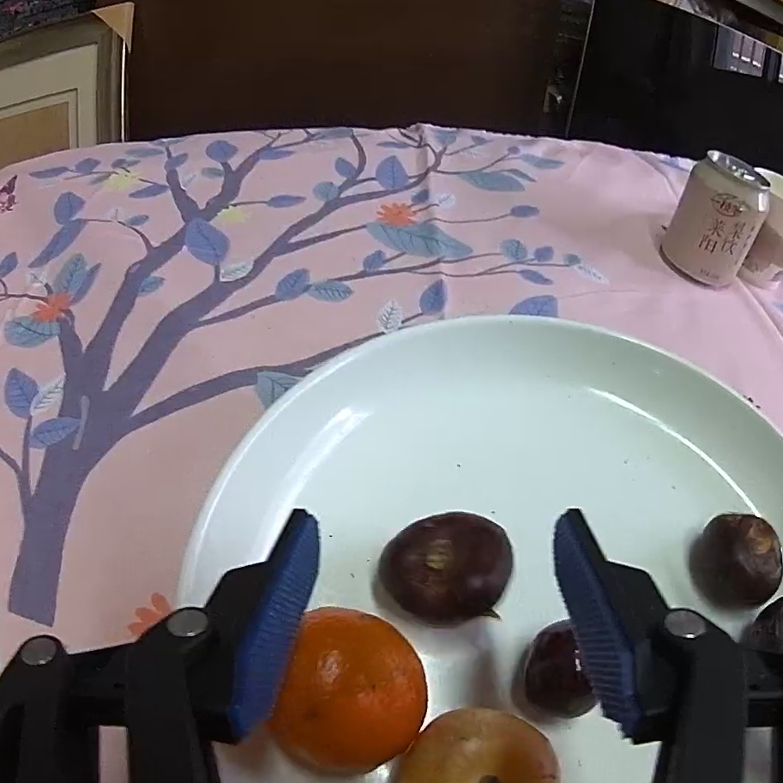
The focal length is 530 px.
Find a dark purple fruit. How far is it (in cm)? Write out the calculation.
Position in the image: (445, 580)
Edges: (378, 569), (513, 569)
Apparent span = 513 - 378 = 135 px
True span ≈ 4.2 cm
Depth = focal length * true span / apparent span = 530 * 4.2 / 135 = 16.5 cm
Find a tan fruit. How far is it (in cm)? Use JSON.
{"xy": [478, 774], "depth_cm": 10.4}
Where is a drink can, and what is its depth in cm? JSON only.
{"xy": [715, 229], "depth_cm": 32.3}
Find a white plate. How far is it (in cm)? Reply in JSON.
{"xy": [529, 385], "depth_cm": 22.8}
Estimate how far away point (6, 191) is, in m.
0.32
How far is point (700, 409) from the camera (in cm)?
22.3
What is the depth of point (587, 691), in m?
0.13
